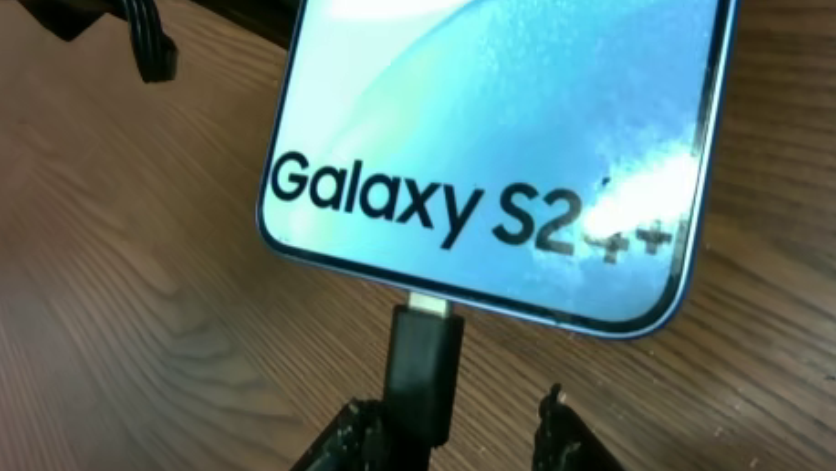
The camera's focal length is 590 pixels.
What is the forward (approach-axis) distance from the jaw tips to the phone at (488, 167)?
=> 1.0 cm
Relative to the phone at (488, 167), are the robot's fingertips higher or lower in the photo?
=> Lower
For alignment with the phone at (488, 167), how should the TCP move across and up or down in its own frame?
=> 0.2 cm right and 4.2 cm up
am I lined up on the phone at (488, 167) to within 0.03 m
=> No
